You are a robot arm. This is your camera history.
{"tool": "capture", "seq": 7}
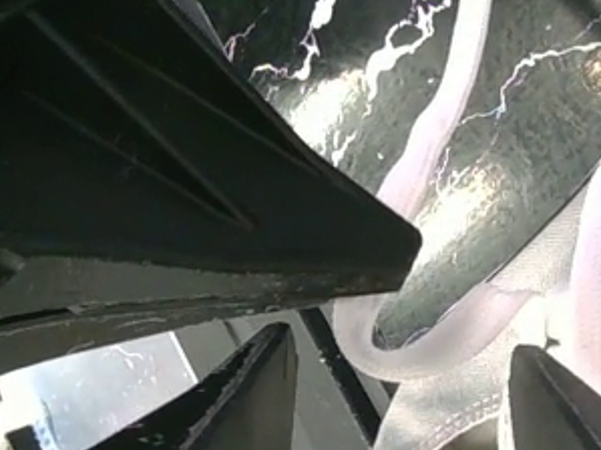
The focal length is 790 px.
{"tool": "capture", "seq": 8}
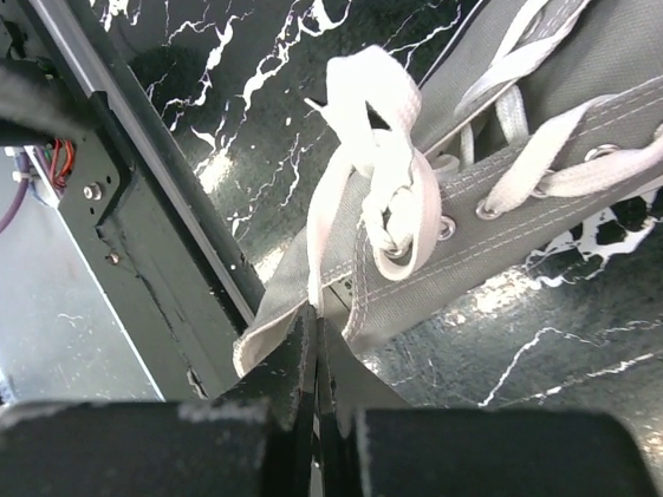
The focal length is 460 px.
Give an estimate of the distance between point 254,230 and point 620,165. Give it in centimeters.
20.0 cm.
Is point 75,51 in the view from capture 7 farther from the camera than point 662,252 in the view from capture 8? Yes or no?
No.
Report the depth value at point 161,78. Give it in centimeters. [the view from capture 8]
30.0 cm.
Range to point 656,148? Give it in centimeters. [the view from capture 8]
12.1 cm.
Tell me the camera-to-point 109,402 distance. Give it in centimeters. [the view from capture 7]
58.1 cm.
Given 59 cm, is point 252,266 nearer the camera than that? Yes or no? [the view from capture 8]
Yes.
